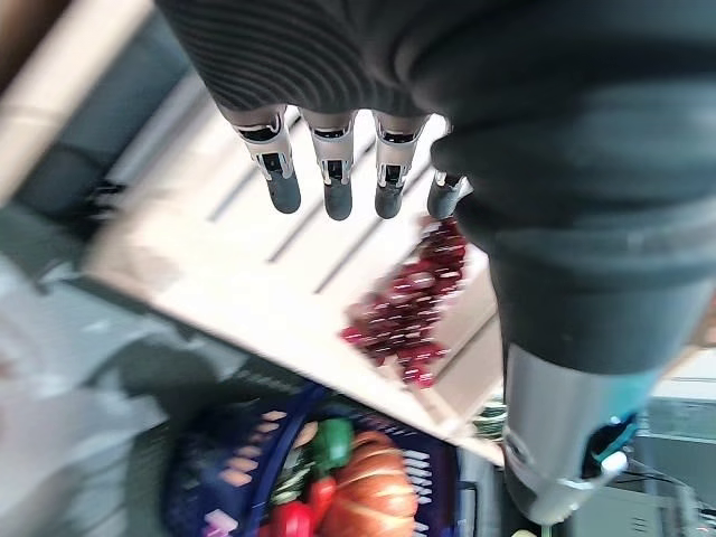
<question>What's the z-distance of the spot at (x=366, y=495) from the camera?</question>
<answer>0.573 metres</answer>
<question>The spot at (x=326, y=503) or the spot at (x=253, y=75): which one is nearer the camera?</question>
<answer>The spot at (x=253, y=75)</answer>
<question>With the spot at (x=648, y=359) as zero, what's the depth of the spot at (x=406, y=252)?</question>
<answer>0.380 metres</answer>
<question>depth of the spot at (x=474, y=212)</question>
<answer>0.061 metres</answer>
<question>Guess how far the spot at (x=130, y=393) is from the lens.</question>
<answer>0.547 metres</answer>
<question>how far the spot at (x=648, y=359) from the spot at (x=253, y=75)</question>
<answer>0.093 metres</answer>
